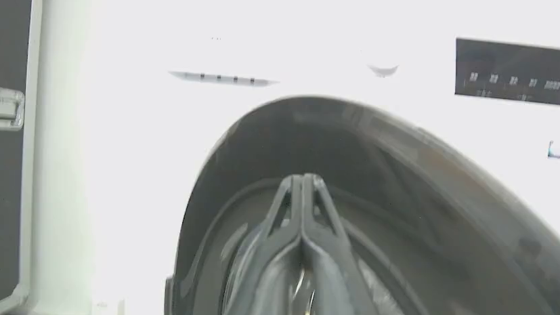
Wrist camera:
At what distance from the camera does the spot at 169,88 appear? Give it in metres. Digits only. 0.453
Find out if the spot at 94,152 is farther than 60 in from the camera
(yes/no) No
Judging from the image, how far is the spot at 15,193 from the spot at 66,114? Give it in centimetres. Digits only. 26.6
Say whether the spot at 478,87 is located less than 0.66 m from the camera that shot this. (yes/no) Yes
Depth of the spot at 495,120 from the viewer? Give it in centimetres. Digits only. 41.3
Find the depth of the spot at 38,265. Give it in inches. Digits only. 42.0
